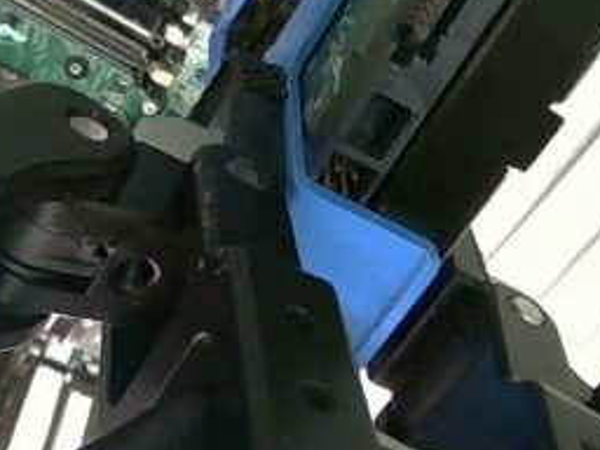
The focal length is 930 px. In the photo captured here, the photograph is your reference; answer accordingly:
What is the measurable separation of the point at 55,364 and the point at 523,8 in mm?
442

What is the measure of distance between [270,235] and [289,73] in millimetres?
53

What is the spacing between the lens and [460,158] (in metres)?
0.126

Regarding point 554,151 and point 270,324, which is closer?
point 270,324

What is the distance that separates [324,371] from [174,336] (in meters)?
0.022

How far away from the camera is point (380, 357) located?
0.134 meters

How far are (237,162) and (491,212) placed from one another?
38.7 centimetres

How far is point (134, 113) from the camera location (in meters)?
0.439

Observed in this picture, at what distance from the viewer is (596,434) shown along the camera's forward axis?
0.321 ft

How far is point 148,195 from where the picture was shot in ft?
0.374

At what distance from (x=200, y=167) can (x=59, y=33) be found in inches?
12.91

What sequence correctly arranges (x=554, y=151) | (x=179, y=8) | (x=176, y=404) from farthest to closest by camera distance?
1. (x=554, y=151)
2. (x=179, y=8)
3. (x=176, y=404)

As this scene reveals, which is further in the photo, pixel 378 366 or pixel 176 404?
pixel 378 366

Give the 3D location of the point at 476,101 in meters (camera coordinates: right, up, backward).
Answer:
(0.023, 0.016, -0.122)

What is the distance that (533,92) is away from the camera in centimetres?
12.1

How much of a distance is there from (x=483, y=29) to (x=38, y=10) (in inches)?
12.97

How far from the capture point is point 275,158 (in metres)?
0.124

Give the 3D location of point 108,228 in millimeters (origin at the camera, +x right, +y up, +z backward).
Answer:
(-22, 0, -108)

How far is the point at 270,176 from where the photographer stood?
11.9 centimetres

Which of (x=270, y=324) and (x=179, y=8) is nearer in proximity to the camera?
(x=270, y=324)

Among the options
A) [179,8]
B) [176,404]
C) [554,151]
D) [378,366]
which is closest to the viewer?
[176,404]

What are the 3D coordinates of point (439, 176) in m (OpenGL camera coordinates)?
(0.019, 0.007, -0.128)

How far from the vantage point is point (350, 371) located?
86 mm
